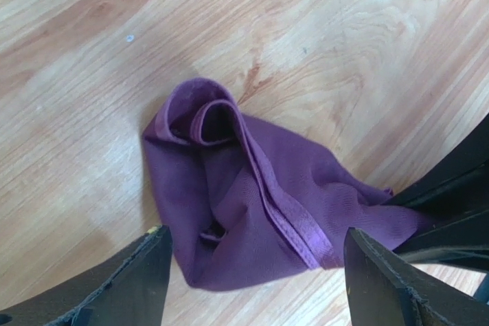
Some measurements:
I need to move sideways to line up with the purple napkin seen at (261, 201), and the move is 0.001 m right.
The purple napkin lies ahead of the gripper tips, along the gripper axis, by 0.026 m.
